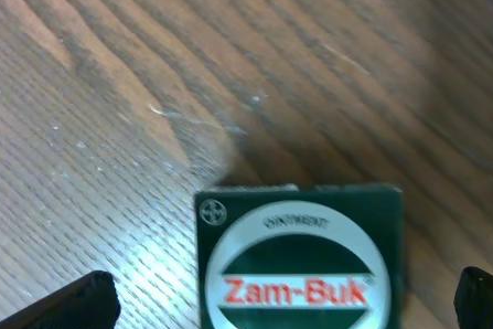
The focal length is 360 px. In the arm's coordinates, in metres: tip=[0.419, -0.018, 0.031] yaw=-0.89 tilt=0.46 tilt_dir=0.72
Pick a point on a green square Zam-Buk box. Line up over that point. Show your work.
Green square Zam-Buk box: pixel (300, 248)
Spot straight below the gripper: (275, 272)
Offset right in the image ≈ 0.008 m
Offset up in the image ≈ 0.008 m
Image right, in the arm's axes = (cos(yaw), sin(yaw)) = (cos(-0.89), sin(-0.89)) = (0.629, -0.777)
Image up, in the arm's axes = (-sin(yaw), cos(yaw)) = (0.777, 0.629)
Move = offset right × image right + offset up × image up = 0.008 × (0.629, -0.777) + 0.008 × (0.777, 0.629) = (0.011, -0.001) m
Target = tip + move = (0.419, -0.018) + (0.011, -0.001) = (0.430, -0.019) m
Distance to move = √(0.011² + (-0.001)²) = 0.011 m
Lined up already (within 0.02 m)? 0.011 < 0.02, so yes
